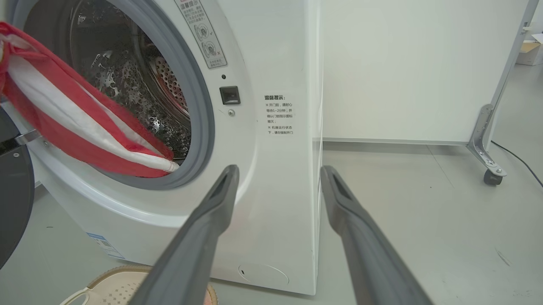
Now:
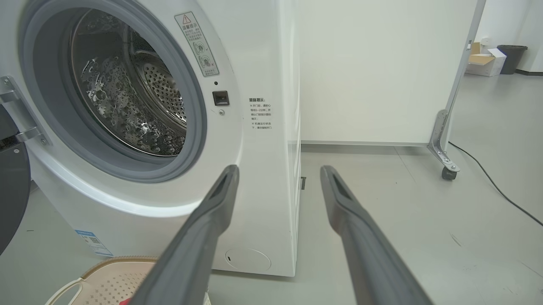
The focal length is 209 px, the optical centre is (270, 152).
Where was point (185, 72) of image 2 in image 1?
[186, 64]
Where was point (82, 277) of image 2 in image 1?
[88, 286]
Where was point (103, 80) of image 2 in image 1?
[113, 75]
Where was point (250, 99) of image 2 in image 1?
[266, 96]
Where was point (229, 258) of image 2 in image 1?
[242, 272]
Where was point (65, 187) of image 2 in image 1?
[71, 191]
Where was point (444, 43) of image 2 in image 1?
[494, 26]
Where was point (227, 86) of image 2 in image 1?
[237, 80]
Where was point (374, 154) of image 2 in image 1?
[404, 153]
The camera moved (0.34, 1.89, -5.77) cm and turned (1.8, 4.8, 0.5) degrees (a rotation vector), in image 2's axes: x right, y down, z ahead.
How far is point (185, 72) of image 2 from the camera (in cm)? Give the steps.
Same point in image 1: (186, 64)
Lens distortion: small
With the camera's turn undone = (186, 64) rotated by (-1.8, -4.8, -0.5) degrees = (165, 69)
Shift in x = 165 - 185 = -20 px
Pixels from centre = 165 - 270 = -105 px
Depth = (focal length * move right - pixels from centre * move ahead) / shift = (209 * 0.34 - (-105) * (-5.77)) / (-20) = (71.06 - 605.85) / (-20) = -534.79 / (-20) = 26.7 cm
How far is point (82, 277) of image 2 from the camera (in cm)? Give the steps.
Same point in image 1: (88, 286)
Lens distortion: too large to triangulate
Depth by eye ~ 39.5 cm
